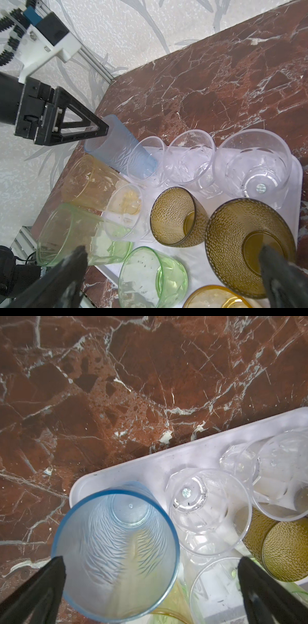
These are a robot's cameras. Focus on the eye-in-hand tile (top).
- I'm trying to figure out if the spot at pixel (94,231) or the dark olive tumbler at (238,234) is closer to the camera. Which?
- the dark olive tumbler at (238,234)
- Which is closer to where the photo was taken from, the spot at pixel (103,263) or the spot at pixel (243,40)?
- the spot at pixel (103,263)
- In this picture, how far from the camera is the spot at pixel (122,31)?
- 0.696 meters
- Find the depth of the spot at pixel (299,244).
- 0.194 meters
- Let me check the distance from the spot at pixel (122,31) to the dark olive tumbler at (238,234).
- 0.762 meters
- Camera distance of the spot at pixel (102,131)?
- 0.262 meters
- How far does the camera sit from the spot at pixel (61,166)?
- 0.820 meters
